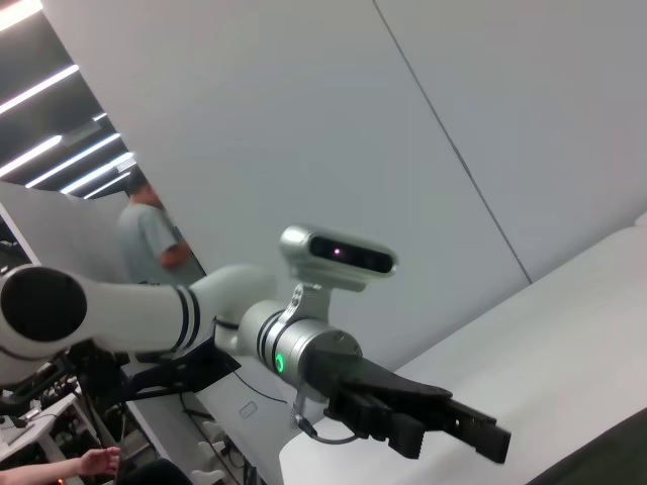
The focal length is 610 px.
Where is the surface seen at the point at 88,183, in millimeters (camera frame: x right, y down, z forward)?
(-2235, -577, 5711)

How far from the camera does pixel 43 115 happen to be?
5.378m

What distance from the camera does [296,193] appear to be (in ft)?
2.876

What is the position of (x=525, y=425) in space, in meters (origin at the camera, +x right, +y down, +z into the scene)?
(0.177, 0.163, 0.559)

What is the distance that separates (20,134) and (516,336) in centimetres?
567.4

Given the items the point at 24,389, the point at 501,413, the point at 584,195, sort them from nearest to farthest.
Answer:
the point at 501,413 → the point at 584,195 → the point at 24,389

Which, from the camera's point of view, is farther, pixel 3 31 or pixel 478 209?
pixel 3 31

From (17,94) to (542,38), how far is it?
5.059 meters

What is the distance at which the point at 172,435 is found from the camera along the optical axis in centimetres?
358.5

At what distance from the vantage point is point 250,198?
2.851 feet

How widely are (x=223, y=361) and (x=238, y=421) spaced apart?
18.1 centimetres

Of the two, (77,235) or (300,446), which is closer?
(300,446)

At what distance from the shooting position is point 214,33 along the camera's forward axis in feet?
2.785

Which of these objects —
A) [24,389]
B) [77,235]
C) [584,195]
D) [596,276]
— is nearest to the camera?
[596,276]

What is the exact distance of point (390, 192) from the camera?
0.895 m

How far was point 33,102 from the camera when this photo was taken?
16.796 feet

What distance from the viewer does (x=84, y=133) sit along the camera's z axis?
18.675 feet

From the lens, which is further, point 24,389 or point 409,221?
point 24,389

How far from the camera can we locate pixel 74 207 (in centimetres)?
396.7

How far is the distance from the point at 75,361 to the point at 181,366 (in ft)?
1.062

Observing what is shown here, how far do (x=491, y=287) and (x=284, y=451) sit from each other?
386 mm

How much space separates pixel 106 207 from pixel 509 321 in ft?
13.429

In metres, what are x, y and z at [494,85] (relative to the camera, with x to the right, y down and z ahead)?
(0.241, -0.234, 0.900)
